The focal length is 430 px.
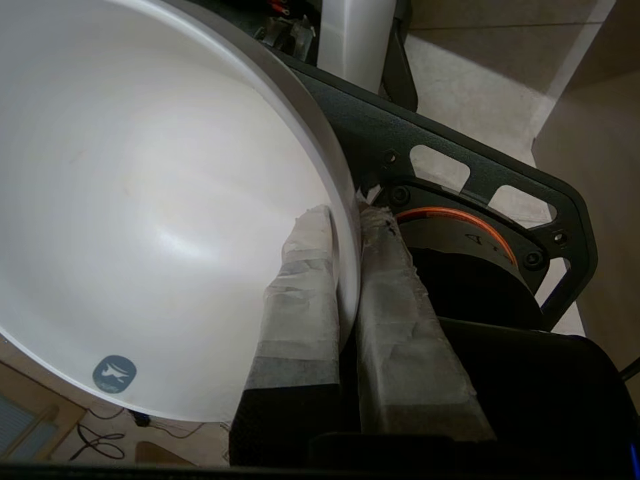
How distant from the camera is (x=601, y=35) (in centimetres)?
59.5

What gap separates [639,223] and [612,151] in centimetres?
12.0

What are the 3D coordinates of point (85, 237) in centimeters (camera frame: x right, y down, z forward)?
(-10.2, -0.1, 18.2)

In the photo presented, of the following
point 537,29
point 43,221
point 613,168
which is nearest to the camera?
point 43,221

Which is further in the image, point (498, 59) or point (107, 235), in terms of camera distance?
point (498, 59)

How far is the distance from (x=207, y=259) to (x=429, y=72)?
2.238 feet

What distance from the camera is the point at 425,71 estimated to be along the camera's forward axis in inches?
29.75

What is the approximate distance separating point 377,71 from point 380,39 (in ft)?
0.131

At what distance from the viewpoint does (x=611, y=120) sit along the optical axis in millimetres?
451

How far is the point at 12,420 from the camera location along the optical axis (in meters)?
1.442

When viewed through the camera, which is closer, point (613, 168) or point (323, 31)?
point (613, 168)

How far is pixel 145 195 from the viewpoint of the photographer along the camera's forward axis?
0.604 ft

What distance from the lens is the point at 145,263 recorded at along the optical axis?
19.3 centimetres

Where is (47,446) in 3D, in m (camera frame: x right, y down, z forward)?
(-0.944, 0.714, 1.439)

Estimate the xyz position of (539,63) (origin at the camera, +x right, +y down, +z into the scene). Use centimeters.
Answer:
(35.4, -28.6, 70.0)

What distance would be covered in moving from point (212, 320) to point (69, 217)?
7.5 cm

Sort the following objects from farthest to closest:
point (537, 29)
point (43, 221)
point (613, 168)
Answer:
point (537, 29) > point (613, 168) > point (43, 221)

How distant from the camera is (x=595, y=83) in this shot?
1.765 ft

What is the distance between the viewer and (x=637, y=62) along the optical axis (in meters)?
0.444

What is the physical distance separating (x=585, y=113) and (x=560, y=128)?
0.238 feet

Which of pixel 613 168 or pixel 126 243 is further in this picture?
pixel 613 168

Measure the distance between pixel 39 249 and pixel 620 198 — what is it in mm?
433

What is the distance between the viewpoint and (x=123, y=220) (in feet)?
0.613
